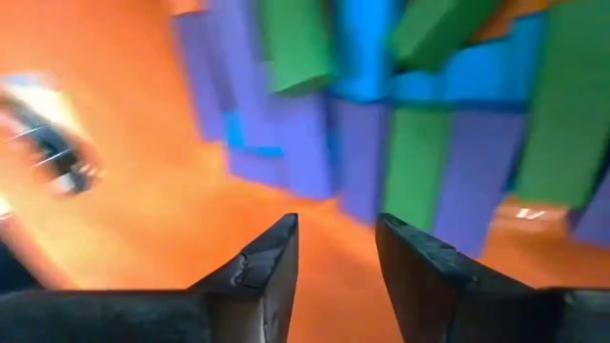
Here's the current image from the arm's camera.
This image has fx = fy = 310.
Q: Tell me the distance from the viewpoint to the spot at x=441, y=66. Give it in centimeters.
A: Roughly 13.0 centimeters from the viewpoint.
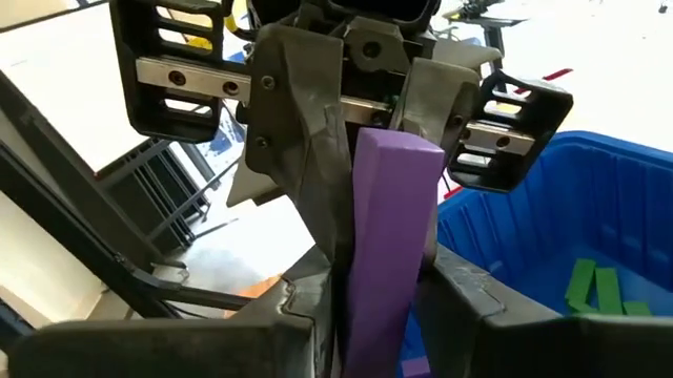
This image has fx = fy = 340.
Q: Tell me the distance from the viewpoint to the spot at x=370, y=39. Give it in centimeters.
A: Roughly 13.5 centimeters from the viewpoint.
